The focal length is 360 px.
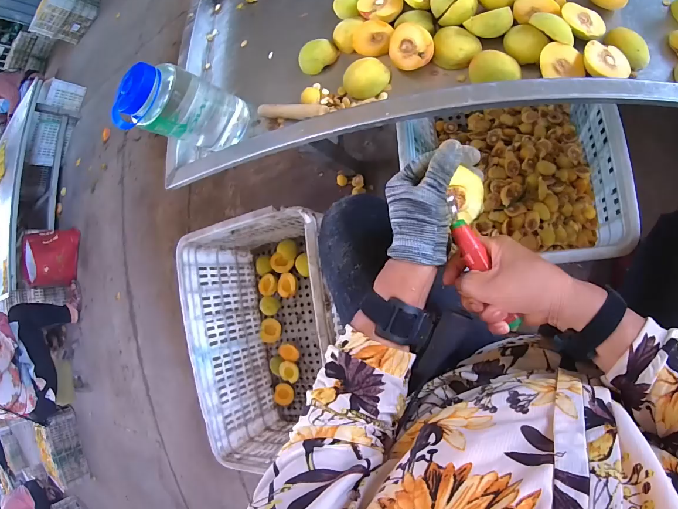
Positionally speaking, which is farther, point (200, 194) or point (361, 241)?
point (200, 194)

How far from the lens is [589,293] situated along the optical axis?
235 millimetres

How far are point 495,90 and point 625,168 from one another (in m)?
0.259

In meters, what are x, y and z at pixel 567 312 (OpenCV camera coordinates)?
(0.183, 0.043, 0.245)

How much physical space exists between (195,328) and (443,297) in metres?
0.612

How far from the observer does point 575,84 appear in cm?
28.9

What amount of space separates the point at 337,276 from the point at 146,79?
0.344 meters

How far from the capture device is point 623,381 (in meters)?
0.212

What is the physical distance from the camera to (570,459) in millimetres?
162

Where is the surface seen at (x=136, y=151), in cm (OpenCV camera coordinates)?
(-85.7, -44.6, 130.3)

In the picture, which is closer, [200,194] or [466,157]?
[466,157]

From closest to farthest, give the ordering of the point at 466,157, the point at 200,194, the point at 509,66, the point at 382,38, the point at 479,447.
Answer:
the point at 479,447 → the point at 466,157 → the point at 509,66 → the point at 382,38 → the point at 200,194

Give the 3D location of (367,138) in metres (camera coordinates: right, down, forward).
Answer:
(0.065, -0.295, 0.884)

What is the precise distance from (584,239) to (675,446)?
47.8 centimetres

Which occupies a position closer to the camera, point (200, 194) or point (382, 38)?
point (382, 38)

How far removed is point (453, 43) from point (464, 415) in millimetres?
409

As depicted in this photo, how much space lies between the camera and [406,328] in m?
0.309

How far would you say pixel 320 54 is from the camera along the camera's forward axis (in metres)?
0.455

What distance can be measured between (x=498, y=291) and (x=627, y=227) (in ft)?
1.034

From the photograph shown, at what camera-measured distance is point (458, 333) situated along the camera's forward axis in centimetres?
31.6

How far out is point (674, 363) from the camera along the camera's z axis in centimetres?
17.6

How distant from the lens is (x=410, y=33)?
0.384 meters

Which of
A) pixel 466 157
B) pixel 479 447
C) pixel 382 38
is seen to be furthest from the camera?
pixel 382 38
